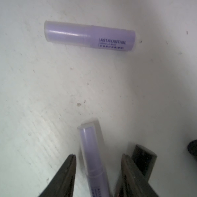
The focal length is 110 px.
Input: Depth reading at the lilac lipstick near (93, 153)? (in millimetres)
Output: around 99 mm
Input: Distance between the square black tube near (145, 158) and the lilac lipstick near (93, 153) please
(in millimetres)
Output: around 47 mm
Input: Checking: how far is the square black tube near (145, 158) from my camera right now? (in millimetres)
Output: around 100 mm
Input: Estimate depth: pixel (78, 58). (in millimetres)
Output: around 109 mm
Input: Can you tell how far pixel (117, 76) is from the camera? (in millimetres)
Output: around 113 mm
